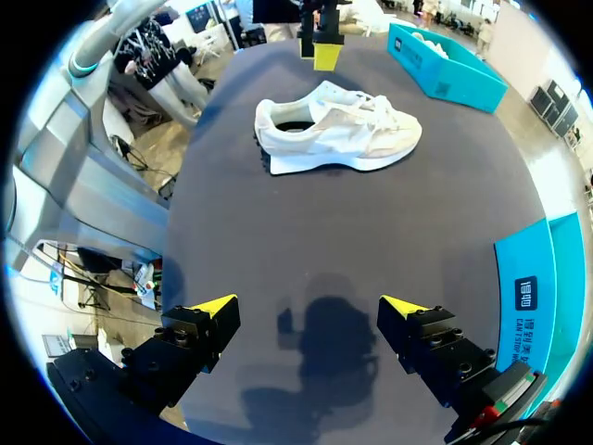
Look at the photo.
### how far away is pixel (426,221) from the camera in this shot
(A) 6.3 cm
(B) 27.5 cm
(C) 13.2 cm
B

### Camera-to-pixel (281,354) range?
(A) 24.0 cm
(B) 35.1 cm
A

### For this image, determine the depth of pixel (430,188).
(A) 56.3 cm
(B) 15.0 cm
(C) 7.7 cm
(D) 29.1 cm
D

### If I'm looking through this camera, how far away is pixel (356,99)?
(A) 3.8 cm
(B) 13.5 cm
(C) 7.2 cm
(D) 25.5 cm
D

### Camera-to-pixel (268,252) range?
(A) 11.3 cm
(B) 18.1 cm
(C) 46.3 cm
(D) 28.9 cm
D

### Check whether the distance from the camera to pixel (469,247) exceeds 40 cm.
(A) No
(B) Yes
A

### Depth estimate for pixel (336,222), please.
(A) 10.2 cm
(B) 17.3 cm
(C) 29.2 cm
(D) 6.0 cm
C

